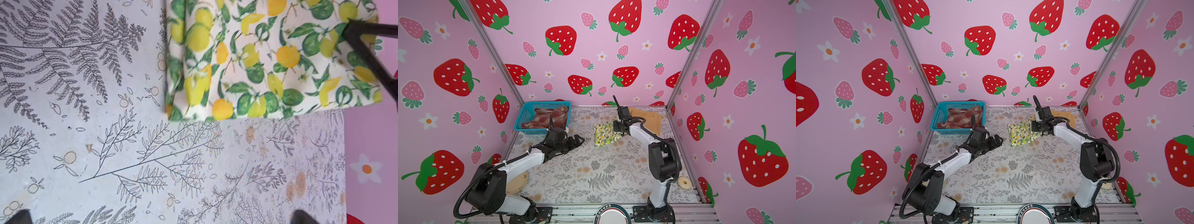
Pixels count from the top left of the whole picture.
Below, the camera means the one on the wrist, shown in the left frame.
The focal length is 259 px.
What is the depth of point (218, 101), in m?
0.230
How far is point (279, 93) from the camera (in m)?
0.255
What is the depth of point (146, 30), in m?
0.233
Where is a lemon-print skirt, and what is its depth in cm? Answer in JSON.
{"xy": [265, 24], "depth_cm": 26.3}
